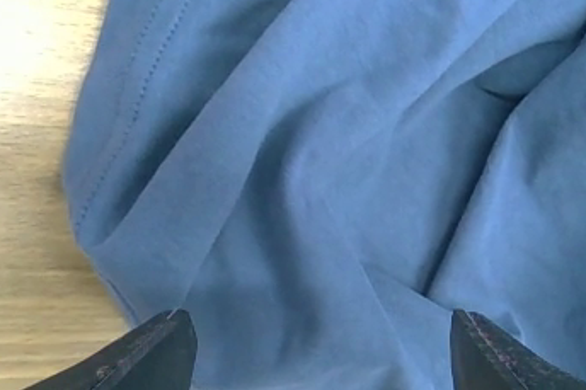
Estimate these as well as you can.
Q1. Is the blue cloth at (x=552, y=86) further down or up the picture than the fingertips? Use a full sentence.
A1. The blue cloth at (x=552, y=86) is further up in the picture.

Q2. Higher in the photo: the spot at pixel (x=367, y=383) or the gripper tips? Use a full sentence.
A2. The gripper tips are higher in the photo.

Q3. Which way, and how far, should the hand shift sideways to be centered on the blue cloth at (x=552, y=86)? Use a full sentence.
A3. For the fingers to line up with the blue cloth at (x=552, y=86), the hand should shift 71 millimeters right.

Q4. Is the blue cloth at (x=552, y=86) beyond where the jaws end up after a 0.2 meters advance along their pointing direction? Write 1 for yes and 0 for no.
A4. 0

